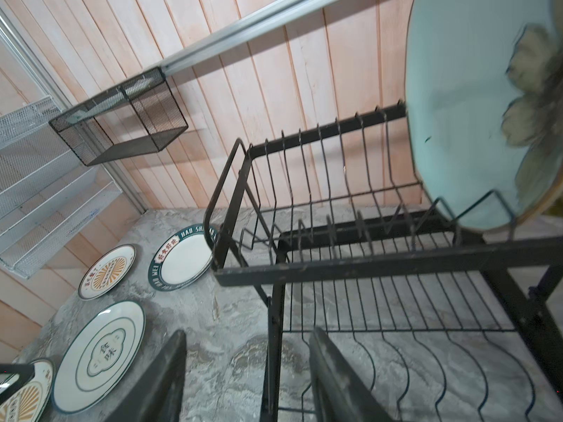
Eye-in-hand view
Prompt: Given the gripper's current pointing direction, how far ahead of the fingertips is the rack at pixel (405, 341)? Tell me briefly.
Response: 13.7 centimeters ahead.

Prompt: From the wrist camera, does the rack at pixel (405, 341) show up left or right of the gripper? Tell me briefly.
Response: Right, judging by the image.

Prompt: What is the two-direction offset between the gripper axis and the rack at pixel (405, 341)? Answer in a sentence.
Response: Go 21.0 centimeters to the right and 19.9 centimeters down.

